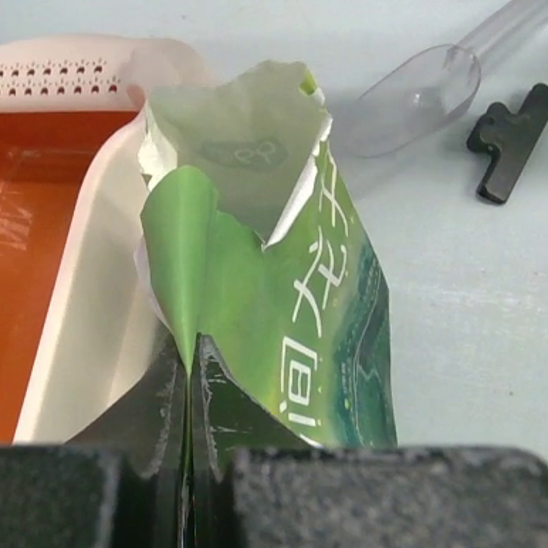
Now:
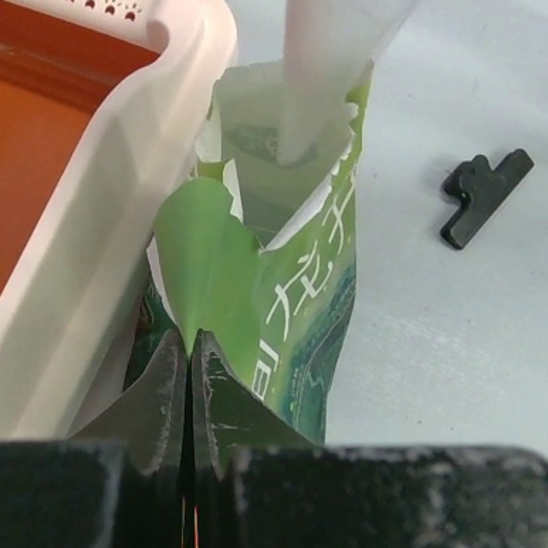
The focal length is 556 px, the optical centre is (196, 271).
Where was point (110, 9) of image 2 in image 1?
[94, 88]
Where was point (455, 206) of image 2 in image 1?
[485, 162]
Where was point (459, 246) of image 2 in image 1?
[501, 200]
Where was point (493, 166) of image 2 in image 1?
[514, 110]
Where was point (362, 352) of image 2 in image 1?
[427, 335]
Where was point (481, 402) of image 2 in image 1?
out of view
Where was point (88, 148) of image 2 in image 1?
[85, 209]
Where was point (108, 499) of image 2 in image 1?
on the gripper
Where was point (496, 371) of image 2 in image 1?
out of view
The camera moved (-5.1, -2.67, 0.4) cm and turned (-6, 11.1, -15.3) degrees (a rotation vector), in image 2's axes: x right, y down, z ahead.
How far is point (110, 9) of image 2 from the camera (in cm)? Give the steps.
In image 1: (94, 88)
Lens distortion: small
Corrected for the turn = (94, 88) rotated by (6, -11.1, 15.3) degrees = (38, -27)
Parallax in x = 38 - 110 = -72 px
Pixels from centre = 38 - 196 = -158 px
Depth = (focal length · move right - pixels from centre · move ahead) / parallax = (556 · (-5.1) - (-158) · 0.4) / (-72) = (-2835.6 - (-63.2)) / (-72) = -2772.4 / (-72) = 38.5 cm
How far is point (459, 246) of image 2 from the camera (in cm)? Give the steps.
In image 1: (501, 200)
Lens distortion: small
Corrected for the turn = (501, 200) rotated by (6, -11.1, 15.3) degrees = (391, 213)
Parallax in x = 391 - 459 = -68 px
Pixels from centre = 391 - 196 = 195 px
Depth = (focal length · move right - pixels from centre · move ahead) / parallax = (556 · (-5.1) - 195 · 0.4) / (-68) = (-2835.6 - 78) / (-68) = -2913.6 / (-68) = 42.8 cm
